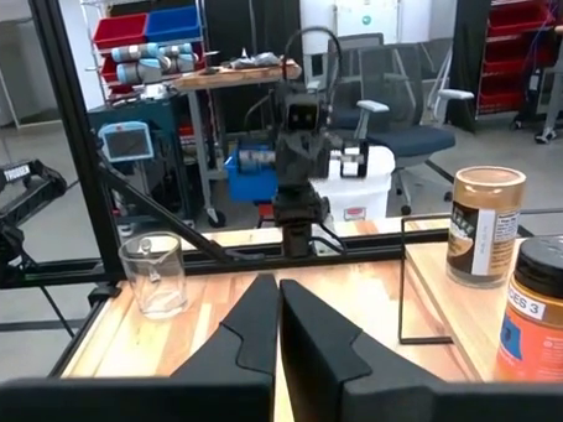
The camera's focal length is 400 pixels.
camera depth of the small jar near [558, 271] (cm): 23
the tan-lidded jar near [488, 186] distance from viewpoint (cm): 37
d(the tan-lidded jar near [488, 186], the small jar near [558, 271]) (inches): 6
